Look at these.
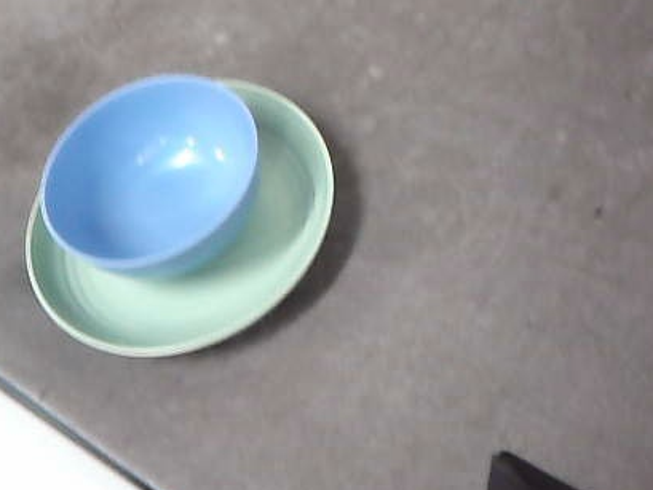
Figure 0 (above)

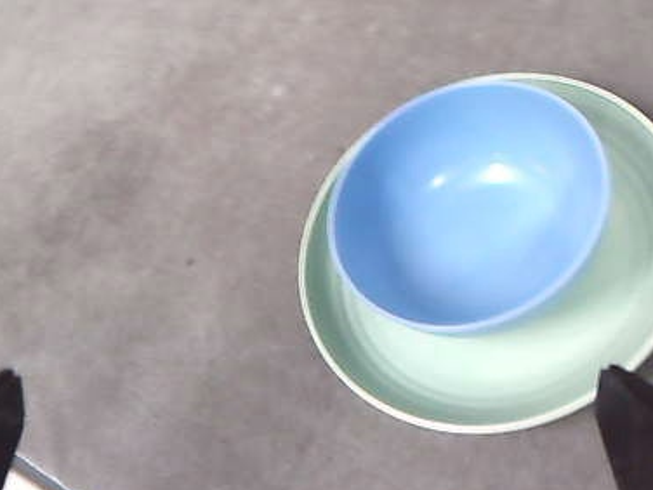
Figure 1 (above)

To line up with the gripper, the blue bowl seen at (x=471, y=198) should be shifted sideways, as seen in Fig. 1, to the left.
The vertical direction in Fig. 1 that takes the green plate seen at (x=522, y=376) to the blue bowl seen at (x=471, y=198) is up.
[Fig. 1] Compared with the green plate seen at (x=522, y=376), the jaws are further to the left in the image.
